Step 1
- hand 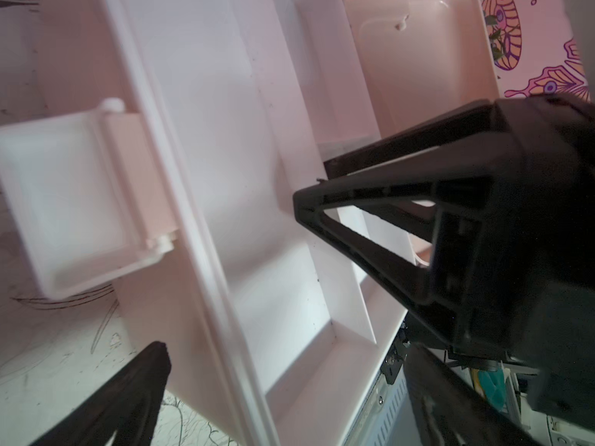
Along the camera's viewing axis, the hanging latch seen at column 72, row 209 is 69 mm out.
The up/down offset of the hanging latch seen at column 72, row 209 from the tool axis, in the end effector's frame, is 58 mm up.
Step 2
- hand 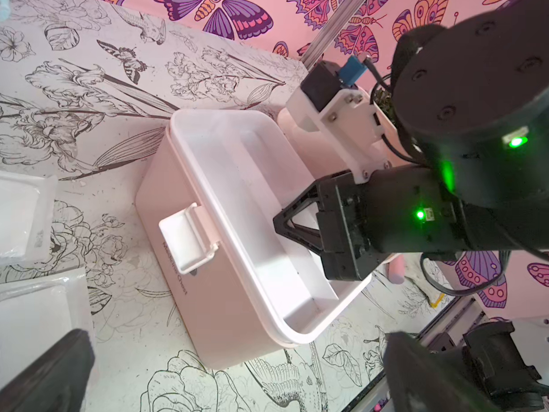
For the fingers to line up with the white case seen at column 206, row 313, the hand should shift 32 mm left.
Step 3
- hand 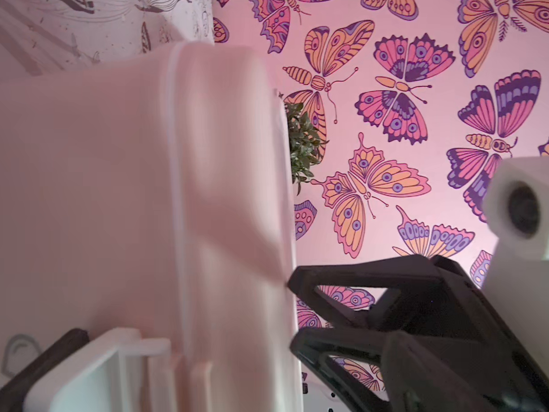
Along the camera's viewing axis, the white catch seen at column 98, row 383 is 71 mm out.
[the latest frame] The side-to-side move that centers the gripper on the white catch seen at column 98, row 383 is 33 mm left.
